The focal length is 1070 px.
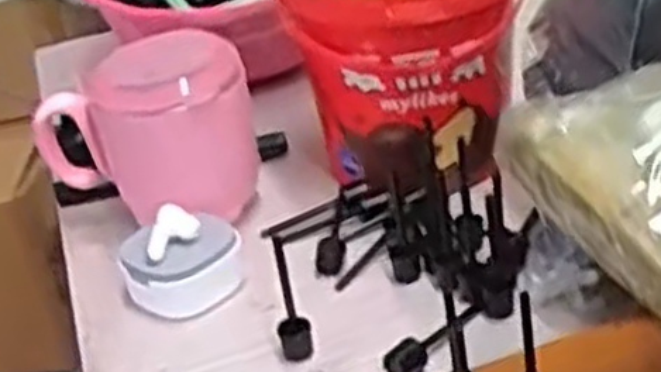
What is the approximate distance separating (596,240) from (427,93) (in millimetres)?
238

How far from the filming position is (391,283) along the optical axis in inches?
21.02

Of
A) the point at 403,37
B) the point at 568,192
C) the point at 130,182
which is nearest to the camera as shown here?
the point at 568,192

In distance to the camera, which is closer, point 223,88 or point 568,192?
point 568,192

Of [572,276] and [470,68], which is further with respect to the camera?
[470,68]

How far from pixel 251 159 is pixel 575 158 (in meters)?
0.289

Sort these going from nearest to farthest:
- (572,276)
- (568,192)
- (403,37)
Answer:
(568,192), (572,276), (403,37)

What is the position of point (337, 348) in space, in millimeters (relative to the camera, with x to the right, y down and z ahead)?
(4, 74, 492)

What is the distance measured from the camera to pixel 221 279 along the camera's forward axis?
532mm

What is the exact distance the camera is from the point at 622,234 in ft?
1.019

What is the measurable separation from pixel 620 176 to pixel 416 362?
17.0 cm

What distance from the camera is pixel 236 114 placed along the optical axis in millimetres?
574

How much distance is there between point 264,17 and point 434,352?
0.288m

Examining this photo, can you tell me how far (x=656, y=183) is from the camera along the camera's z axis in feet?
1.021

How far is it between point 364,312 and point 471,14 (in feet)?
0.522

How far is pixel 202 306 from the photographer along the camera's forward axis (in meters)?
0.534

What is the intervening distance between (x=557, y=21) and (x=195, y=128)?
19.3 cm

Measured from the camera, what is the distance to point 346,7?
529 millimetres

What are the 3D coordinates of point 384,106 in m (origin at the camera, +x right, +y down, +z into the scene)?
(0.028, -0.042, 0.559)

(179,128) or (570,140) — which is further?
(179,128)

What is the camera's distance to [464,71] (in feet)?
1.796

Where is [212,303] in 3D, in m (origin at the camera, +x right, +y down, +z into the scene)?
(-0.057, 0.058, 0.534)

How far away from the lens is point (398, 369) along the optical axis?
46.6cm
